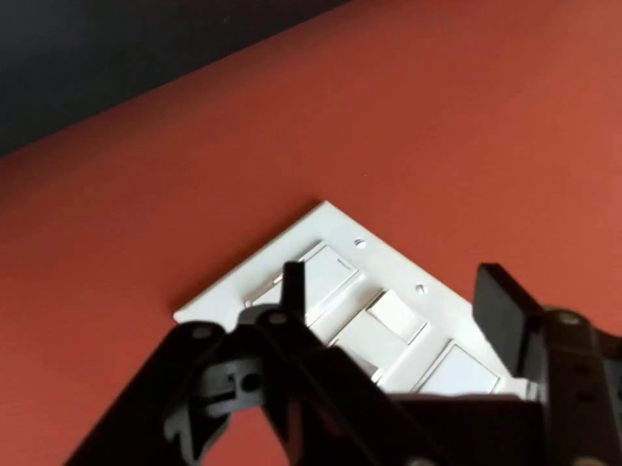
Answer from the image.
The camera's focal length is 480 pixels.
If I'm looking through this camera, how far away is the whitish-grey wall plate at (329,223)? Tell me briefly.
Looking through the camera, the whitish-grey wall plate at (329,223) is about 28.9 cm away.
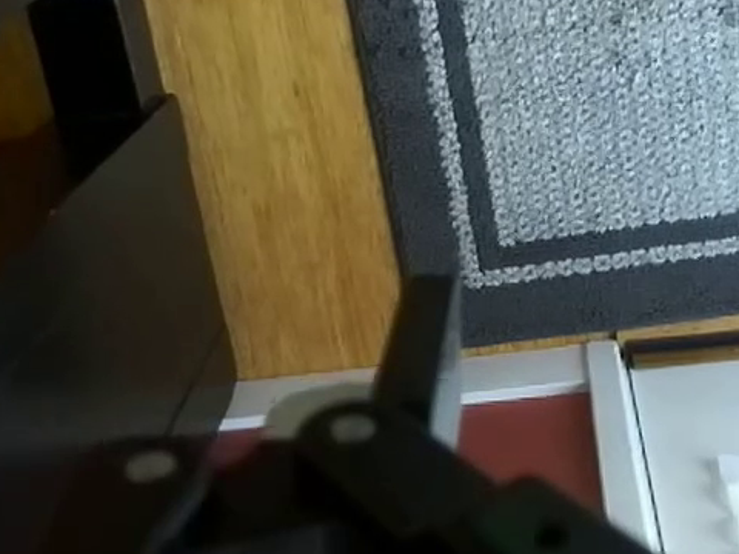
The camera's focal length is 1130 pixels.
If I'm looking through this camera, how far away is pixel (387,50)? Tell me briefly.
Looking through the camera, pixel (387,50) is about 135.3 cm away.
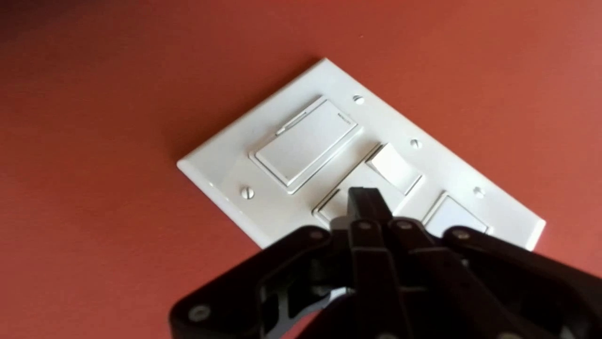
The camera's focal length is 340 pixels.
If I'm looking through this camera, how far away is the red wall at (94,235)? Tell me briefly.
Looking through the camera, the red wall at (94,235) is about 17.5 cm away.
